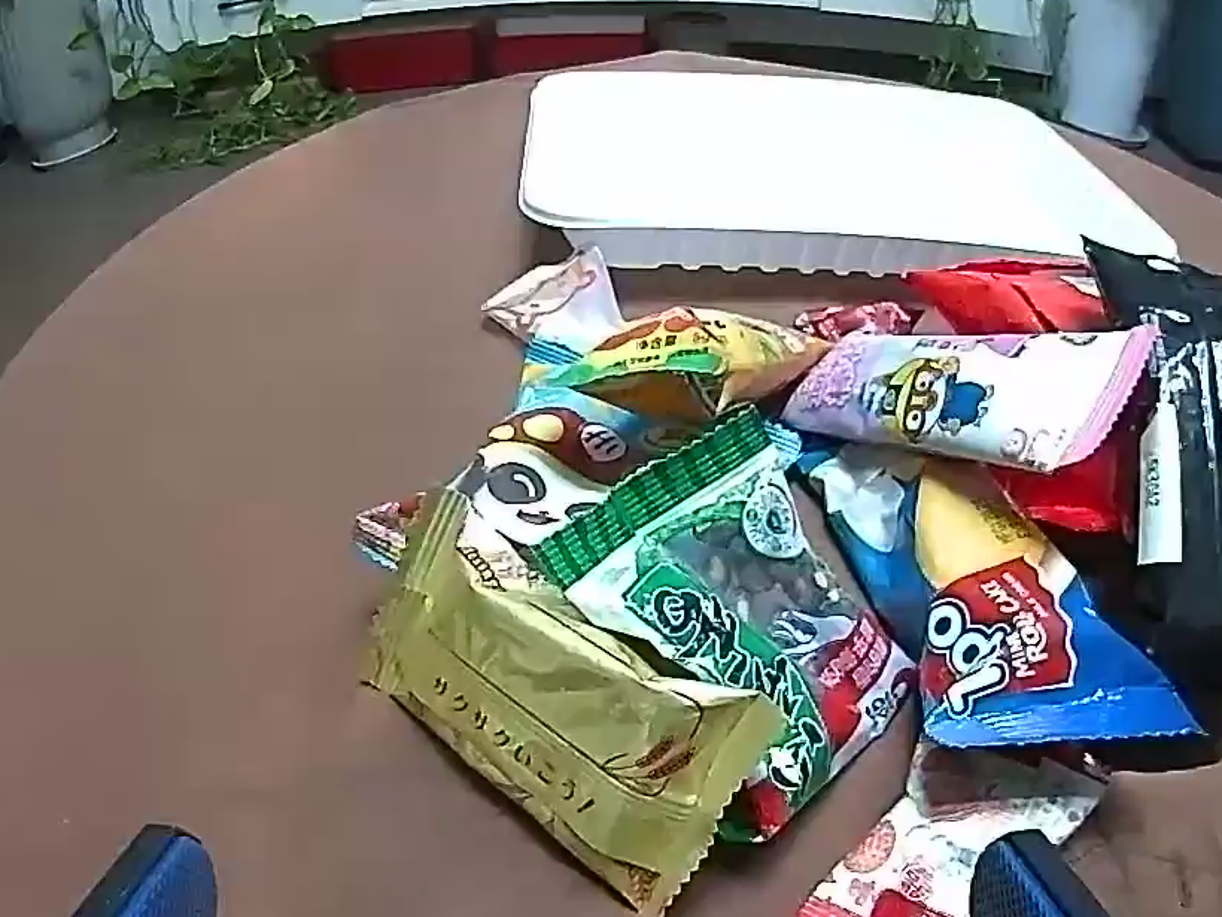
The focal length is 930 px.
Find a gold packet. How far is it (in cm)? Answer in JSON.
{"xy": [631, 761], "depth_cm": 18.2}
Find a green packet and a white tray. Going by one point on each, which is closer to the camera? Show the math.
Green packet: at (696, 558), depth ≈ 20.3 cm
White tray: at (656, 167), depth ≈ 45.7 cm
Compare the depths: 20.3 < 45.7
Closer: green packet
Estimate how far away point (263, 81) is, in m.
1.771
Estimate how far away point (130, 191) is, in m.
1.685
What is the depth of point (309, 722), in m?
0.220
